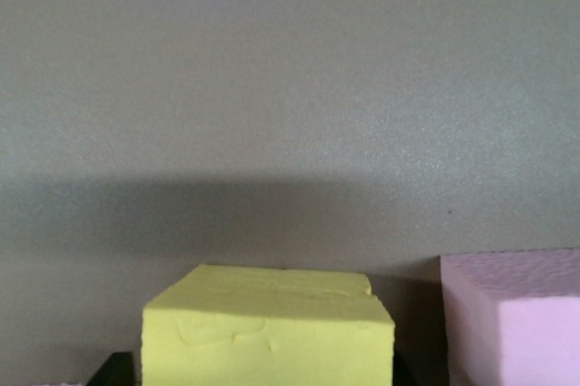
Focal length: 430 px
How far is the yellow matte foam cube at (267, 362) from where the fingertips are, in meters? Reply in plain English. Straight-line range from the fingertips to the yellow matte foam cube at (267, 362): 0.066 m.
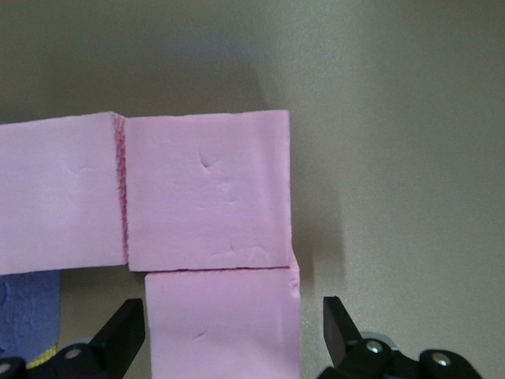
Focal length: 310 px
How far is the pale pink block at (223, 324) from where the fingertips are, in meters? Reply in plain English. Straight-line range from the fingertips to the pale pink block at (223, 324): 0.050 m.
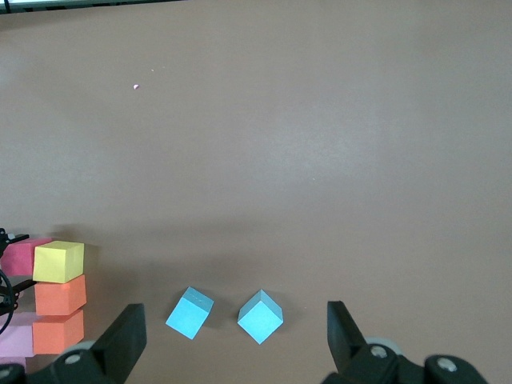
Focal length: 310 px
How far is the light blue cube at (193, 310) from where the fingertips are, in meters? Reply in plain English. Straight-line range from the fingertips to the light blue cube at (193, 310): 0.443 m.
